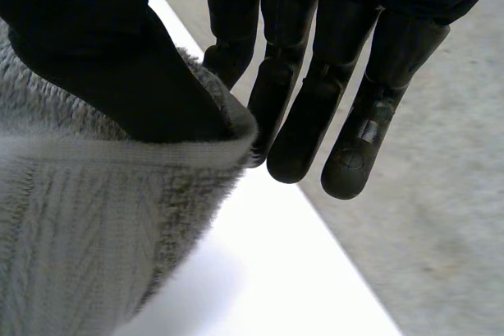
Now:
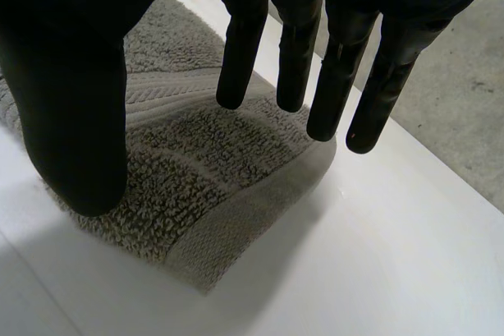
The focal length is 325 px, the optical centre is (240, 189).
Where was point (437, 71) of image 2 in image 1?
[398, 248]
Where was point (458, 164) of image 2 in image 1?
[404, 325]
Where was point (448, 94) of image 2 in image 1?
[404, 268]
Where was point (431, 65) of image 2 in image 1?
[395, 241]
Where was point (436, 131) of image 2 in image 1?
[391, 293]
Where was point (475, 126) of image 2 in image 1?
[422, 301]
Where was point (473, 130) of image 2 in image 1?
[419, 303]
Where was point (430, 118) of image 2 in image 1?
[388, 281]
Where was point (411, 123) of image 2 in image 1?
[372, 280]
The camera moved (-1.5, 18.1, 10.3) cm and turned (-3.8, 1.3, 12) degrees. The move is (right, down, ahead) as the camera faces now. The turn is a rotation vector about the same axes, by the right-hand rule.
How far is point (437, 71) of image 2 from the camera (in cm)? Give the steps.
In image 1: (398, 248)
Lens distortion: small
Without the rotation = (398, 248) rotated by (3.8, -1.3, -12) degrees = (394, 193)
Parallax in y = 193 − 71 = 122 px
Pixels from centre = 193 − 189 = 4 px
Depth = (focal length × move down − pixels from centre × move ahead) / parallax = (325 × 18.1 − 4 × 10.3) / 122 = (5882.5 − 41.2) / 122 = 5841.3 / 122 = 47.9 cm
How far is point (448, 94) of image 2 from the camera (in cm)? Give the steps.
In image 1: (404, 268)
Lens distortion: small
Without the rotation = (404, 268) rotated by (3.8, -1.3, -12) degrees = (404, 211)
Parallax in y = 211 − 94 = 117 px
Pixels from centre = 211 − 189 = 22 px
Depth = (focal length × move down − pixels from centre × move ahead) / parallax = (325 × 18.1 − 22 × 10.3) / 117 = (5882.5 − 226.6) / 117 = 5655.9 / 117 = 48.3 cm
